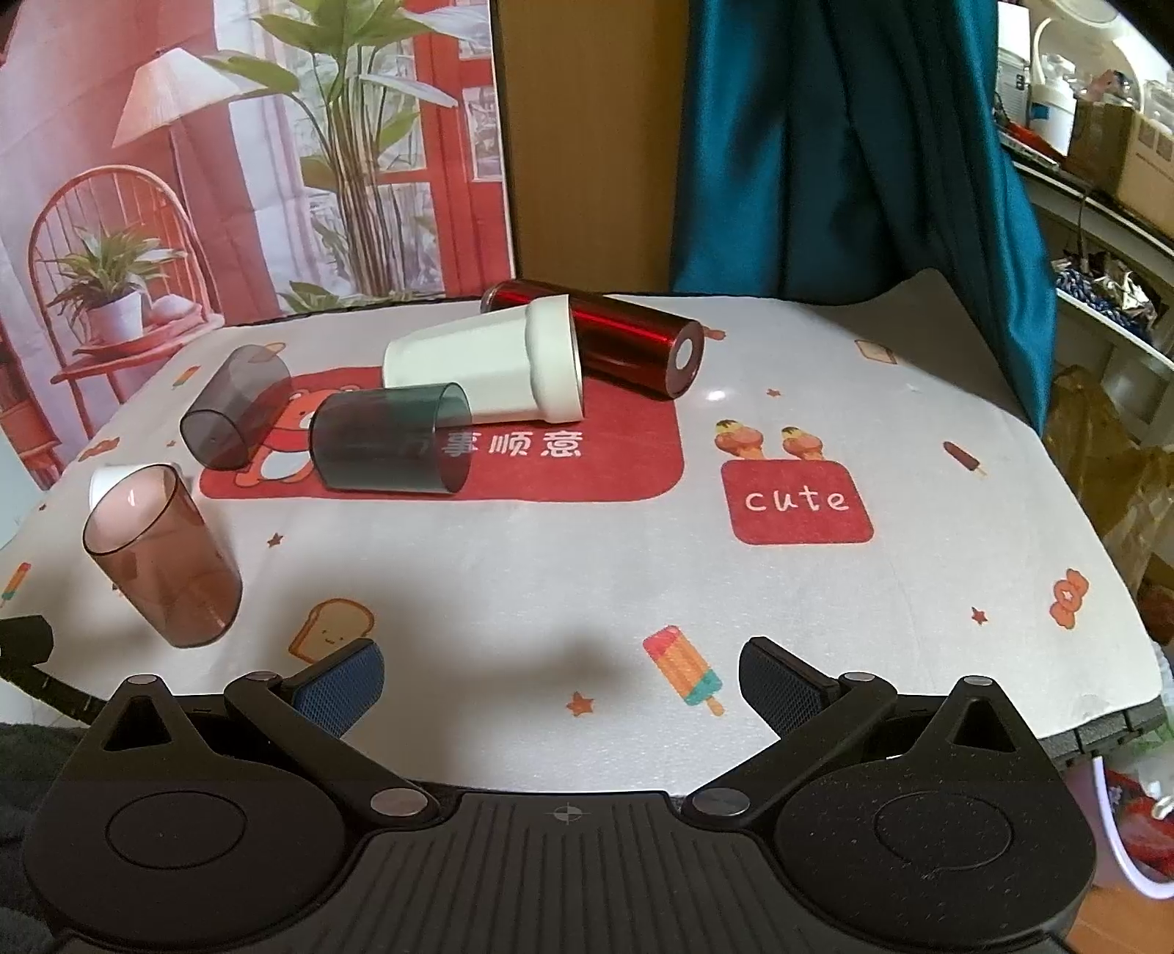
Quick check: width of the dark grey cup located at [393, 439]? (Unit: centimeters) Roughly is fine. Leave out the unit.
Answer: 6
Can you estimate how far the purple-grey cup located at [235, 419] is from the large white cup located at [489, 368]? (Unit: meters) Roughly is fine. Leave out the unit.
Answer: 0.20
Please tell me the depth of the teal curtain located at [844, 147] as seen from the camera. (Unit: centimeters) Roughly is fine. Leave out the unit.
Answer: 37
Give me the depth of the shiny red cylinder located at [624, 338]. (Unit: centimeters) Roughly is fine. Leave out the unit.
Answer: 38
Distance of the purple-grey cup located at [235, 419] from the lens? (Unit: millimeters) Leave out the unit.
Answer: 347
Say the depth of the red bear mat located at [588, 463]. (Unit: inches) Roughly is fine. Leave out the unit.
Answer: 14
